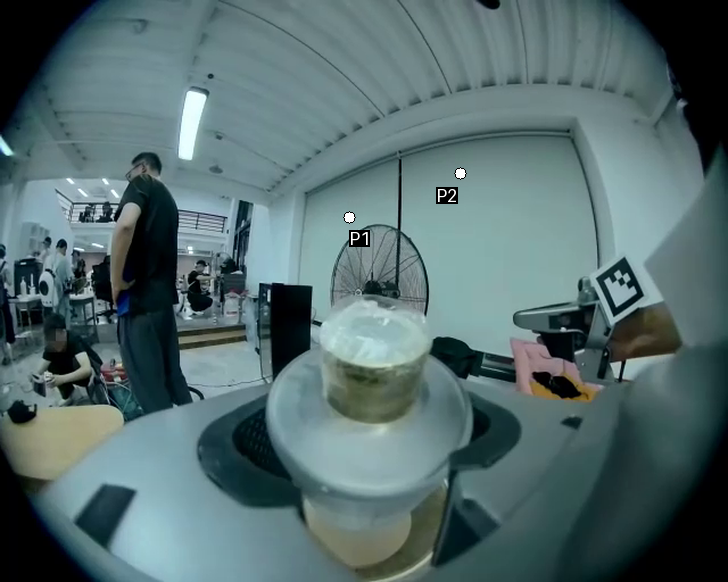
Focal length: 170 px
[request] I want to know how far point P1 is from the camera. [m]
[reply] Roughly 2.25 m.
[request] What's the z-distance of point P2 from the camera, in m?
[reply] Roughly 1.37 m.
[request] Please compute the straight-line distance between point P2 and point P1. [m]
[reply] Roughly 1.46 m.
